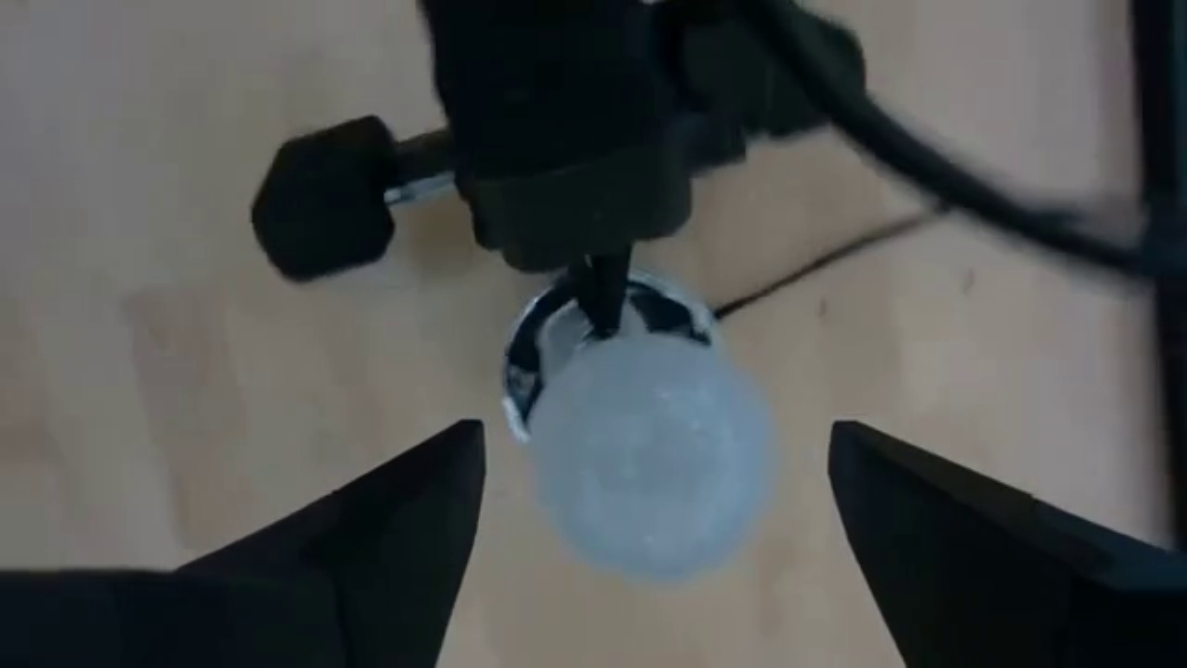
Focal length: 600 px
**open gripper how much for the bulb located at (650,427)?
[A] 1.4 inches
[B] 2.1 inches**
[B]

